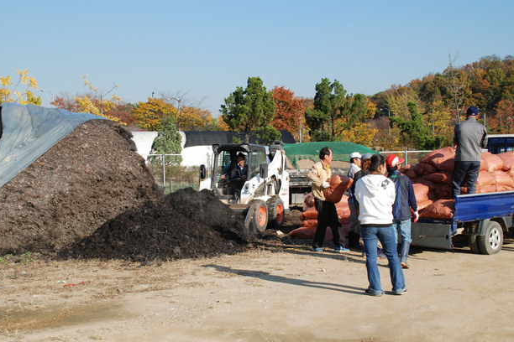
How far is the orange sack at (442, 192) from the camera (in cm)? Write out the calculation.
Opposite edges: (433, 191), (451, 191)
Real size ≈ 34.8 cm
Apparent size = 451 - 433 = 18 px
Focal length ≈ 510 px
Depth = focal length · real size / apparent size = 510 · 34.8 / 18 = 986.0 cm
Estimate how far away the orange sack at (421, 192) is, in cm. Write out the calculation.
Opposite edges: (417, 183), (417, 205)
Real size ≈ 41.1 cm
Apparent size = 205 - 183 = 22 px
Depth = focal length · real size / apparent size = 510 · 41.1 / 22 = 952.8 cm
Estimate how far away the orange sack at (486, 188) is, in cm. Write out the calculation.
Opposite edges: (476, 189), (496, 188)
Real size ≈ 39.4 cm
Apparent size = √((496 - 476)² + (189 - 188)²) = 20 px
Depth = focal length · real size / apparent size = 510 · 39.4 / 20 = 1004.7 cm
